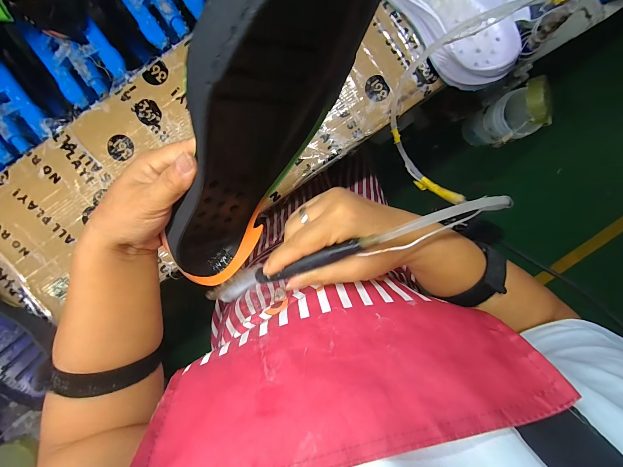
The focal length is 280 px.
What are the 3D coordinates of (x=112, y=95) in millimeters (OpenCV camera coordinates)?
(-261, -181, 362)

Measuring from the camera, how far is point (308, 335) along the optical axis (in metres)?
0.19

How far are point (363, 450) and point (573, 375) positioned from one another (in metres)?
0.15

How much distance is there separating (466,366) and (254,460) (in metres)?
0.13

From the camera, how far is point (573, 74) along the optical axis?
1447 mm

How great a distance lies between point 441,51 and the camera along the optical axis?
13.32 inches

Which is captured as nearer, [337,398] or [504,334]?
[337,398]

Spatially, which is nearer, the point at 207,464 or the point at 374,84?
the point at 207,464

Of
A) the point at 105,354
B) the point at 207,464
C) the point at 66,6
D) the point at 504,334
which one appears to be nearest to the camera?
the point at 207,464

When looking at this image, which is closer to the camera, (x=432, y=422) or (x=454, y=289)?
(x=432, y=422)

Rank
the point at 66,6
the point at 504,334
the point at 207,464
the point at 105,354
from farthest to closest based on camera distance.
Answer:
the point at 66,6 > the point at 105,354 > the point at 504,334 > the point at 207,464

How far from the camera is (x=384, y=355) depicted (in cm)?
17.3

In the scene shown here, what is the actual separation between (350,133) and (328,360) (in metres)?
0.30

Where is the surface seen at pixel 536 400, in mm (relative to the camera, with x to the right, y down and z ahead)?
(125, 93, 154)

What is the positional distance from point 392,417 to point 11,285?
20.97 inches

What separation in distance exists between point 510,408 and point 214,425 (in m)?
0.16

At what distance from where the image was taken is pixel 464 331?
0.19 metres

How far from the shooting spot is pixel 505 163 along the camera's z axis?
108.9cm

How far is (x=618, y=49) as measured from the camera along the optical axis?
1.33 metres

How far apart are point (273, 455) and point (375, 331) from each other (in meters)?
0.09

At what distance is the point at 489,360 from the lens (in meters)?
0.18

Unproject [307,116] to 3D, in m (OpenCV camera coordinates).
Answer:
(-0.003, -0.091, 0.215)

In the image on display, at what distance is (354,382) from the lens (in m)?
0.16
